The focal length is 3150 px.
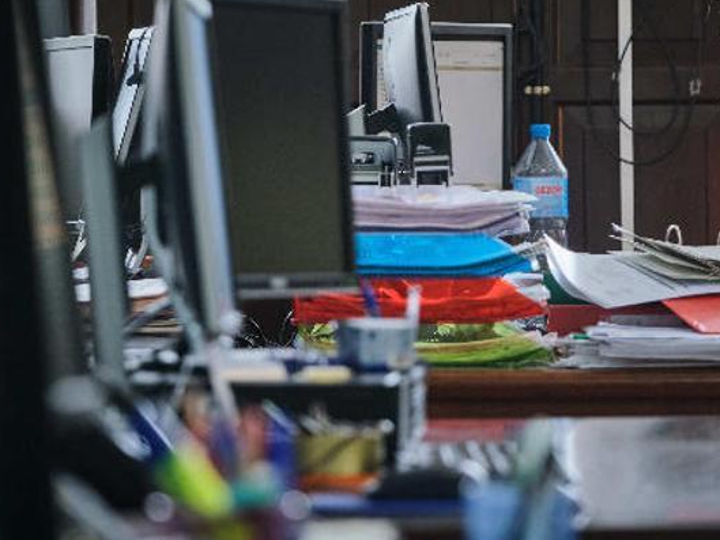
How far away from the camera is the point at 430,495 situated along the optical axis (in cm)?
228

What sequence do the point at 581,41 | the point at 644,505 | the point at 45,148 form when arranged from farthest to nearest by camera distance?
the point at 581,41
the point at 644,505
the point at 45,148

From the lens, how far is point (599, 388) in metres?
3.58

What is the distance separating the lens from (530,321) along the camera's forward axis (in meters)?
4.94

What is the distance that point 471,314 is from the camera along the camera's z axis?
13.1 ft

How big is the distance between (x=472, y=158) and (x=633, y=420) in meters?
4.03

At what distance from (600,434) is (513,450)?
41 cm

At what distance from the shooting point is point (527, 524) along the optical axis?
1406 millimetres

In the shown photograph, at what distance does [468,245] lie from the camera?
4.30 meters

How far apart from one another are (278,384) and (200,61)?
32cm

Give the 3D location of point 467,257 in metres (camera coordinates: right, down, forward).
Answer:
(0.14, -0.02, 4.19)

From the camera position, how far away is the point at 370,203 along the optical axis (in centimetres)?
429

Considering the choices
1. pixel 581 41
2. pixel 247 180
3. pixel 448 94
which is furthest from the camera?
pixel 581 41

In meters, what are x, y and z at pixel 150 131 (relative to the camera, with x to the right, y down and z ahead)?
(-0.19, -0.12, 2.81)

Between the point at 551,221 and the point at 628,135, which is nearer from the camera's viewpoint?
the point at 551,221

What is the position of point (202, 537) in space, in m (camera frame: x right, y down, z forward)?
(-0.06, 0.11, 1.25)

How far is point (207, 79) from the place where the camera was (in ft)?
8.33

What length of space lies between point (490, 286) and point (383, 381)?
146 cm

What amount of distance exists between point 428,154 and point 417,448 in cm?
276

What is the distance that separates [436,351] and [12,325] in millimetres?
2471

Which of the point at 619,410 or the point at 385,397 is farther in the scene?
the point at 619,410

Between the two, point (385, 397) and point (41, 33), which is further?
point (385, 397)

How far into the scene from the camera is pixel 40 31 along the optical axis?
2.01m
